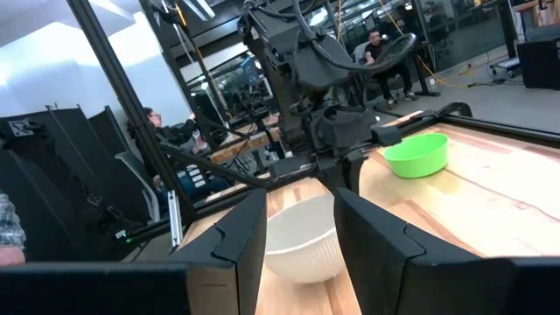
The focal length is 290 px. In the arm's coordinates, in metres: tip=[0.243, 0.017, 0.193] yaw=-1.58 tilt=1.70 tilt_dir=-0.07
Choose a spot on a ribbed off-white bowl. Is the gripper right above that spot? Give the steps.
Ribbed off-white bowl: at (304, 258)
Where the gripper would land: below the picture
Error right in the picture ≈ -0.037 m
Error up in the picture ≈ 0.156 m
Picture right, in the arm's axes = (cos(yaw), sin(yaw)) = (cos(-1.58), sin(-1.58)) = (-0.009, -1.000)
Picture up, in the arm's axes = (-sin(yaw), cos(yaw)) = (1.000, -0.009)
Move = error right × picture right + error up × picture up = -0.037 × (-0.009, -1.000) + 0.156 × (1.000, -0.009) = (0.156, 0.036) m
Target = tip + move = (0.243, 0.017) + (0.156, 0.036) = (0.399, 0.053) m
Length of the move = √(0.156² + 0.036²) = 0.160 m
Lined up (within 0.02 m)? 0.160 ≥ 0.02, so no
